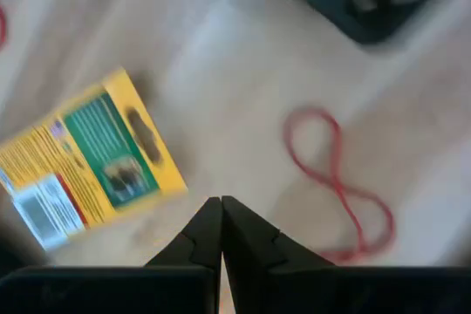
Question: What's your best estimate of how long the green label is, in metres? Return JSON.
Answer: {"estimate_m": 0.059}

